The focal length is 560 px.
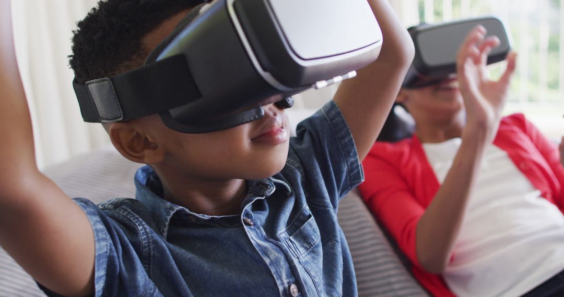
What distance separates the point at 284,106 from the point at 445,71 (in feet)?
2.26

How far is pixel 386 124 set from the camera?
1.47 metres

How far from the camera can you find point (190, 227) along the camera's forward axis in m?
0.69

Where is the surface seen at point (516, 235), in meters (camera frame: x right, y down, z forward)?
(0.47, 0.18, 1.12)

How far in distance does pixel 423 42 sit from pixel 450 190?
32 centimetres

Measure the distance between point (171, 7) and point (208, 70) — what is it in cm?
16

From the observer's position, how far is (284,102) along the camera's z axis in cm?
65

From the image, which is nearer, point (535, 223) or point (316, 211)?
point (316, 211)

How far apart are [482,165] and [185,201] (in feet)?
2.63

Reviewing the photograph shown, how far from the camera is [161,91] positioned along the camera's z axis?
21.7 inches

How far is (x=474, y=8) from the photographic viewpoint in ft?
6.77

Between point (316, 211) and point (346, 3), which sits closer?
point (346, 3)

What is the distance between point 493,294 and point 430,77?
1.59 feet

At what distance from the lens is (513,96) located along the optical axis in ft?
7.15

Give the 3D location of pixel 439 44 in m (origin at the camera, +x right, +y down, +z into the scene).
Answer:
(0.33, -0.22, 1.18)

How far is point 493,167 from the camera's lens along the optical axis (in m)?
1.26

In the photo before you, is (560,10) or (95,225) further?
(560,10)

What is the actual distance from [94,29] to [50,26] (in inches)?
55.2

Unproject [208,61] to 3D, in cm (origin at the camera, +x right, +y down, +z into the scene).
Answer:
(-6, -8, 49)

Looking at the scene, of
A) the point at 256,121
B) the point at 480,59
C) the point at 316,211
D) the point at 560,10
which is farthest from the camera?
the point at 560,10

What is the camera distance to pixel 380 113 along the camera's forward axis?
0.77 m

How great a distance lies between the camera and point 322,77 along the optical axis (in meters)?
0.49

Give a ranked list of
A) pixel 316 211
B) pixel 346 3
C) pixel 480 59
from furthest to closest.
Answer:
pixel 480 59 > pixel 316 211 > pixel 346 3
